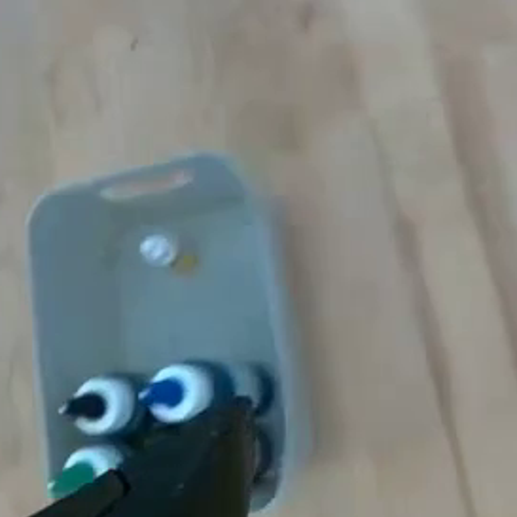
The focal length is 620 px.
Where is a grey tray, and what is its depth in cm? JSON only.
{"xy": [131, 315], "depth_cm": 42.0}
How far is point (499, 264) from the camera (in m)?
0.36
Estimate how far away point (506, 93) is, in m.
0.37
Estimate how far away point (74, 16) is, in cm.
45.8
